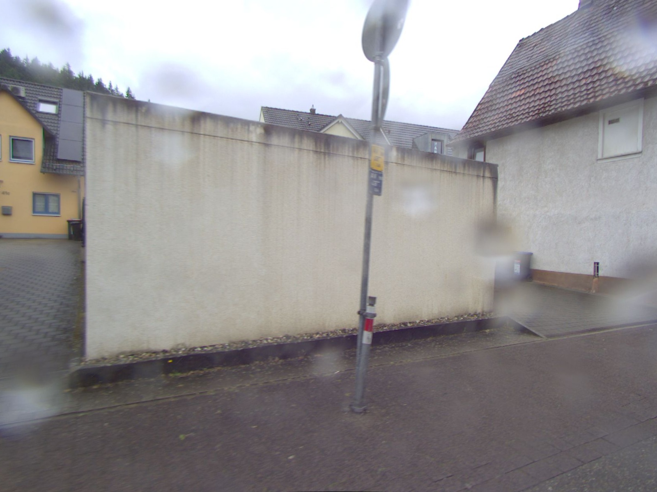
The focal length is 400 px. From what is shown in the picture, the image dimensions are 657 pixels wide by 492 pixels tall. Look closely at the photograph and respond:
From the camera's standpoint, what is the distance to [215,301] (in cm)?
449

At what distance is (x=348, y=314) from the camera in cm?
538

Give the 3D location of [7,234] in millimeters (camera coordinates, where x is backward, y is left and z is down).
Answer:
(-21369, 16545, -558)

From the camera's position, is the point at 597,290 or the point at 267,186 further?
the point at 597,290

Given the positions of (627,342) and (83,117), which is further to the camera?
(627,342)

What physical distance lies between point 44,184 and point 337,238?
23.0 meters

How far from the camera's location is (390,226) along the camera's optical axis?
226 inches

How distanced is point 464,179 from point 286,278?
11.1ft

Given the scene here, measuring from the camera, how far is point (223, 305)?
14.8 ft

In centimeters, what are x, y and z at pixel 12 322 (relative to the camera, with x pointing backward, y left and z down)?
(-568, 434, 102)

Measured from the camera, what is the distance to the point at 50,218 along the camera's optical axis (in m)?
22.3

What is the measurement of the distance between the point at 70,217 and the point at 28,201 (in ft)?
8.16

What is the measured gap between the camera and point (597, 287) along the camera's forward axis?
35.7 ft

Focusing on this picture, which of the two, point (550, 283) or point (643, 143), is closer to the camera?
point (643, 143)

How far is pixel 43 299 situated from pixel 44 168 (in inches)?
720

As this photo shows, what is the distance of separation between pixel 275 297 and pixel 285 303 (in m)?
0.16

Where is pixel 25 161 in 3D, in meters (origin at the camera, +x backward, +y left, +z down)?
(-21.61, 15.78, -4.24)

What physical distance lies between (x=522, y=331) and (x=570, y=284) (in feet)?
22.0

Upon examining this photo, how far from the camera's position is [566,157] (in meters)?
11.7

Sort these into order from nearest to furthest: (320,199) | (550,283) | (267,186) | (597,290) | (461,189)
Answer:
1. (267,186)
2. (320,199)
3. (461,189)
4. (597,290)
5. (550,283)

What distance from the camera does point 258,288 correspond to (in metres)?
4.76

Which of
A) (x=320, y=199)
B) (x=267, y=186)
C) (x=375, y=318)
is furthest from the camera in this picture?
(x=375, y=318)

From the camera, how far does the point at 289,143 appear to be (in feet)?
16.1
